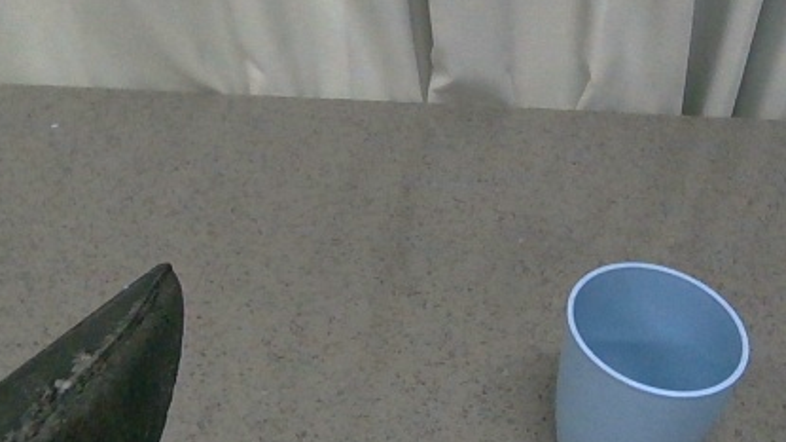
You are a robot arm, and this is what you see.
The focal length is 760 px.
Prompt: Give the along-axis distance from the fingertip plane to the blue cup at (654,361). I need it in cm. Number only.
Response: 19.6

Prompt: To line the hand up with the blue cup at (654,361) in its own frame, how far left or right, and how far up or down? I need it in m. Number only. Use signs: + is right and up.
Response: [0.105, -0.210]

